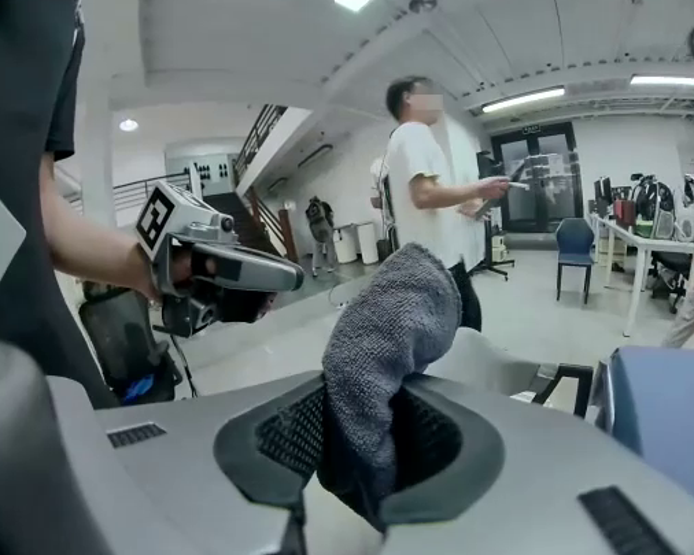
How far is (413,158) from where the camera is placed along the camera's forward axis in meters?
0.701

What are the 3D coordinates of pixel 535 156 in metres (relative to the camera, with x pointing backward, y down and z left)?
(-3.091, -2.621, -4.074)

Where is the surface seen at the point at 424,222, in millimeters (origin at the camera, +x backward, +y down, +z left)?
(-809, -227, -320)

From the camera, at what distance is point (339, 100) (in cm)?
228.2

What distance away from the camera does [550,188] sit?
305.7cm

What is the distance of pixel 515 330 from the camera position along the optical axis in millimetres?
1469

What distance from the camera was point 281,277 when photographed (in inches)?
7.25

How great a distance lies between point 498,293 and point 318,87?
3.486 metres

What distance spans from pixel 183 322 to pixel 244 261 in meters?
0.101

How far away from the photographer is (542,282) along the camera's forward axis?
207.9 cm

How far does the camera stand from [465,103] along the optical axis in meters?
2.511

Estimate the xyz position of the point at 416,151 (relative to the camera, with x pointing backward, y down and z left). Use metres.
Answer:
(-0.703, -0.491, -0.264)

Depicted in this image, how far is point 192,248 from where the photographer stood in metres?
0.174

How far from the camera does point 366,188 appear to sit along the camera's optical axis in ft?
12.237
